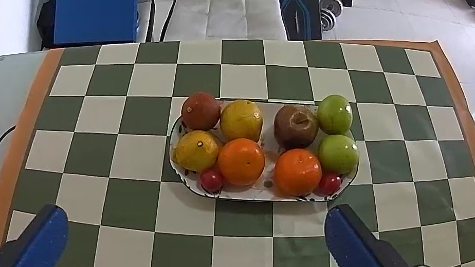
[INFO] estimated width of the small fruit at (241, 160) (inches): 2.4
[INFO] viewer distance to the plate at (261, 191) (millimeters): 412
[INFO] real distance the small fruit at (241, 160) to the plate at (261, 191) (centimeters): 5.9
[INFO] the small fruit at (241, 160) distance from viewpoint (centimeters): 39.1
